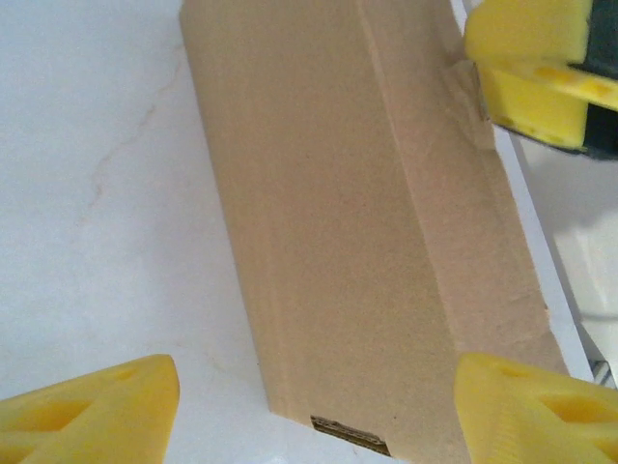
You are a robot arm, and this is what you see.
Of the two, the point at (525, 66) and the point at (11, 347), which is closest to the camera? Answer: The point at (525, 66)
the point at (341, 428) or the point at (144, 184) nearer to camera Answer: The point at (341, 428)
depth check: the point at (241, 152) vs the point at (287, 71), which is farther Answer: The point at (241, 152)
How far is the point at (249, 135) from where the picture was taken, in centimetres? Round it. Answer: ~21 cm
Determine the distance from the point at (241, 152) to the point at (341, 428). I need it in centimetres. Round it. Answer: ~15 cm
